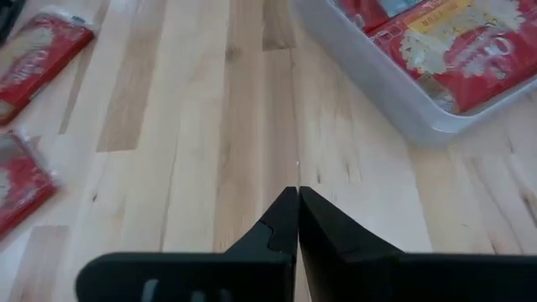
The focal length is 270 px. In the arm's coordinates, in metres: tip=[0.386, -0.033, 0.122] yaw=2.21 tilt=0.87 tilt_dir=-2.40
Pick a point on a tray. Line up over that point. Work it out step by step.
Tray: pixel (419, 110)
Spot straight below the gripper: (301, 251)
Error right in the picture ~ 0.095 m
Error up in the picture ~ 0.090 m
Picture right, in the arm's axes = (cos(yaw), sin(yaw)) = (cos(2.21), sin(2.21)) = (-0.597, 0.803)
Picture up, in the arm's axes = (-sin(yaw), cos(yaw)) = (-0.803, -0.597)
Move = error right * picture right + error up * picture up = 0.095 * (-0.597, 0.803) + 0.090 * (-0.803, -0.597) = (-0.129, 0.023) m
New position = tip + move = (0.386, -0.033) + (-0.129, 0.023) = (0.257, -0.010) m
Distance to move = sqrt((-0.129)**2 + 0.023**2) = 0.131 m
Already lined up (within 0.02 m)? 0.131 >= 0.02, so no
